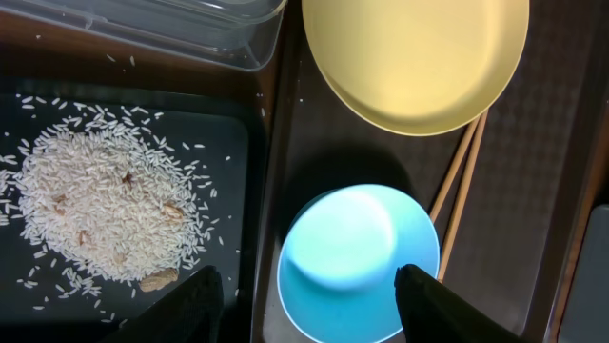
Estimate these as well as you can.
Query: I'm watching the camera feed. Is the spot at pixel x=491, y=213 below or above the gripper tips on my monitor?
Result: above
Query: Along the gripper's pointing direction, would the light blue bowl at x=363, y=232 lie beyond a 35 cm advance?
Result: no
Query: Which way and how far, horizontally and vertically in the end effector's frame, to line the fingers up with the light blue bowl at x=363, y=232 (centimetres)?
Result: right by 4.8 cm; down by 8.8 cm
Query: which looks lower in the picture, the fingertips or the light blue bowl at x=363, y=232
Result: the fingertips
